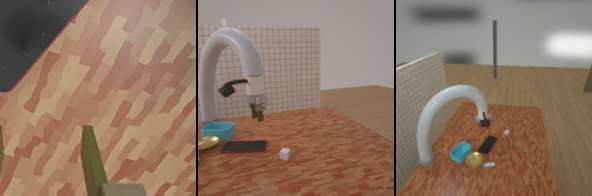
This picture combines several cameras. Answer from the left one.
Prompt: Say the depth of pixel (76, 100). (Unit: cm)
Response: 23.2cm.

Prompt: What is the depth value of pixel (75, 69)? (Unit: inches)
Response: Maybe 8.5in.

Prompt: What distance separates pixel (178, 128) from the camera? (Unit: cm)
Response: I'd estimate 26.8cm.

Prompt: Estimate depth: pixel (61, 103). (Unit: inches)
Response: About 9.1in.

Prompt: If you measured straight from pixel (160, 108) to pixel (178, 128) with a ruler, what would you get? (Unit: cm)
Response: About 3.1cm, straight-line.

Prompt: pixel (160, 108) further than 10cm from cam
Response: Yes

